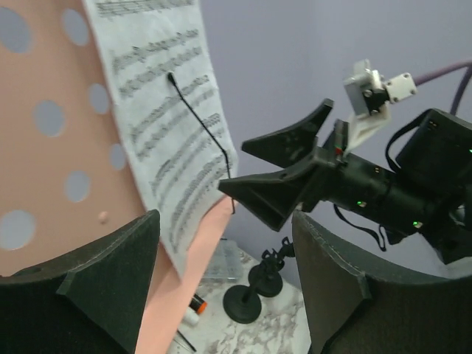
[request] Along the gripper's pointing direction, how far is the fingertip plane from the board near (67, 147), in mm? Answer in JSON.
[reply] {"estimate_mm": 42}
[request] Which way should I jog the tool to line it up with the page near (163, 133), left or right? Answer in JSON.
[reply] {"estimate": "left"}
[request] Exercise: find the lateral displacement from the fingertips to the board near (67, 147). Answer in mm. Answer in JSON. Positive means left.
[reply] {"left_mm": 94}
